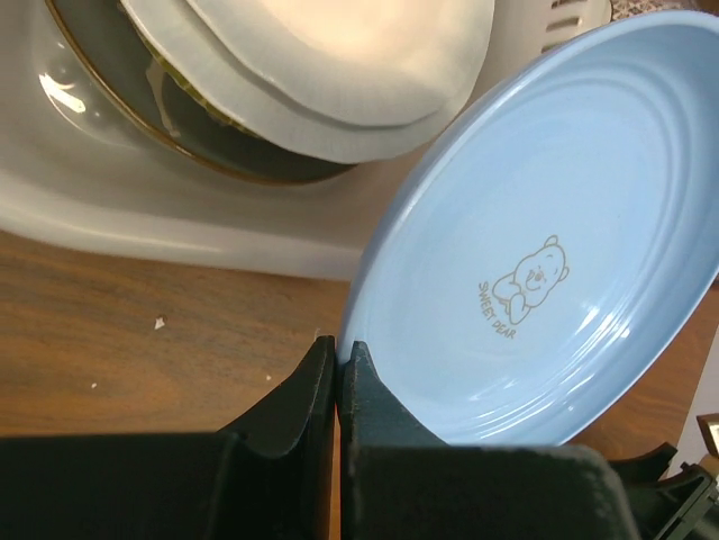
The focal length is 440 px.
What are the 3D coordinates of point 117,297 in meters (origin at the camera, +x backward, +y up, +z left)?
(-0.261, -0.014, 0.150)

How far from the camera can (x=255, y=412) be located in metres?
0.085

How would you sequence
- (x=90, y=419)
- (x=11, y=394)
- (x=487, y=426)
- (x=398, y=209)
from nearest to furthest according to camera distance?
(x=398, y=209) < (x=487, y=426) < (x=11, y=394) < (x=90, y=419)

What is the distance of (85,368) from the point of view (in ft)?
0.847

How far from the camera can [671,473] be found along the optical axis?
525mm

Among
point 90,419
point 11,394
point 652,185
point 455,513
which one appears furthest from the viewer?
point 90,419

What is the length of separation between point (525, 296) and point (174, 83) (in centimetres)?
19.4

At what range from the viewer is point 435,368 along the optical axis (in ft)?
0.589

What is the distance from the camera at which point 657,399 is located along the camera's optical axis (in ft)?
2.248

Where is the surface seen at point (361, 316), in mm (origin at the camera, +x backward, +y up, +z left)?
(-124, -12, 2)

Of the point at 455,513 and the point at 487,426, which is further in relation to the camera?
the point at 487,426

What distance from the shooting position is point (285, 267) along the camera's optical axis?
16.6 centimetres

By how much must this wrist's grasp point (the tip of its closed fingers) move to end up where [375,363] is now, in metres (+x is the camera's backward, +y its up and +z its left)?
(-0.007, -0.008, -0.011)

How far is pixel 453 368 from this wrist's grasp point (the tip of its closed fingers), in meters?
0.062

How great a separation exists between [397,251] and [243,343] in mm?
203

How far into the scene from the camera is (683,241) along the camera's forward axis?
0.679 feet

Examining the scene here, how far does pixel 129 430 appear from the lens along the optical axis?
277 millimetres

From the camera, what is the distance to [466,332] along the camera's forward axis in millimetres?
182

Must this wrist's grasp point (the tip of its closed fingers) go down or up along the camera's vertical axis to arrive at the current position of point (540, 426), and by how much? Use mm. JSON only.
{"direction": "down", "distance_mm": 53}

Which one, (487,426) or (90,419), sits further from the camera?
(90,419)

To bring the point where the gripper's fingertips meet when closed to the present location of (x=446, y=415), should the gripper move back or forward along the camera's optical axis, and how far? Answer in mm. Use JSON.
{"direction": "forward", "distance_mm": 47}

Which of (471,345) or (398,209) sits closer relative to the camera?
(398,209)

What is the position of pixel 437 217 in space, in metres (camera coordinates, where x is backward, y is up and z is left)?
(-0.141, 0.018, -0.023)

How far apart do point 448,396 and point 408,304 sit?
0.063 meters

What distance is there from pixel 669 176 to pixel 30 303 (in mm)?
324

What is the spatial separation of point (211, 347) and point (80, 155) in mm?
138

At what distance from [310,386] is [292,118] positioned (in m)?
0.122
